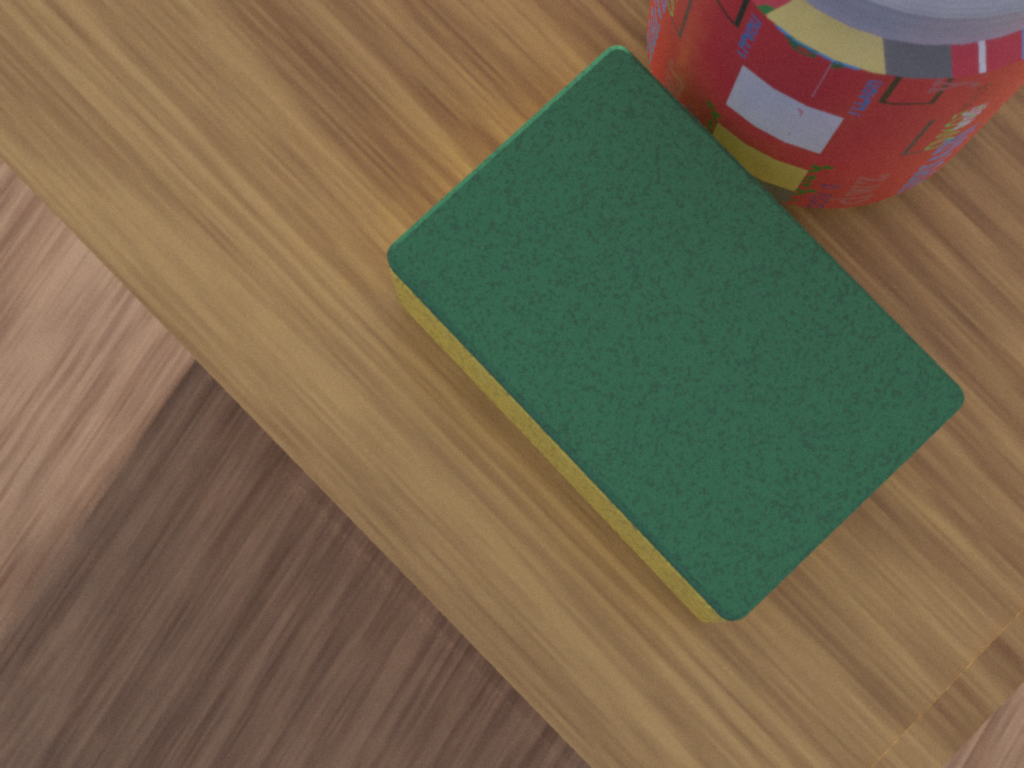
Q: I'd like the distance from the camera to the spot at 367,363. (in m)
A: 0.341 m
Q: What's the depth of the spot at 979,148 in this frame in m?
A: 0.349 m
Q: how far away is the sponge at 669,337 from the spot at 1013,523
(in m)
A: 0.086 m
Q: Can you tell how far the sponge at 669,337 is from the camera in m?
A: 0.303 m
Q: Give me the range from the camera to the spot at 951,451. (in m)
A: 0.340 m
